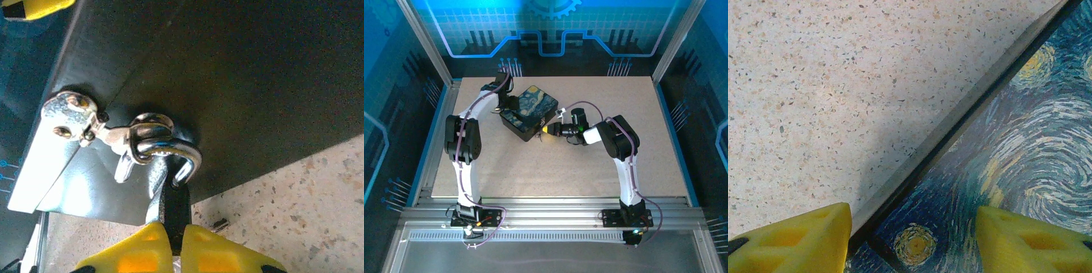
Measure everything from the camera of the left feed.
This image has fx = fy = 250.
Query: If you measured from the camera, would the surface at 65,259 or the padlock at 174,201 be closer? Answer in a sentence.
Result: It looks like the padlock at 174,201 is nearer.
Query: If you stretched a string from the hasp at 70,120 straight to the padlock at 174,201, how long would it be? Tell me briefly.
Result: approx 5.0 cm
Query: Give me the range from the camera to the hasp at 70,120. Tell me briefly.
Result: 6.7 cm from the camera.
Query: Which would the camera see as farther away: the surface at 52,57 or the surface at 91,82? Answer in a sentence.
Result: The surface at 52,57 is more distant.
Query: Need depth of the surface at 303,267 from the camera. Answer in a sentence.
Result: The surface at 303,267 sits about 8.0 cm away.
Query: Looking at this photo, what's the depth of the surface at 234,196? Answer in a sentence.
Result: The depth is 11.5 cm.
Query: What's the depth of the surface at 250,114 in this frame? Answer in a sentence.
Result: The surface at 250,114 sits about 7.5 cm away.
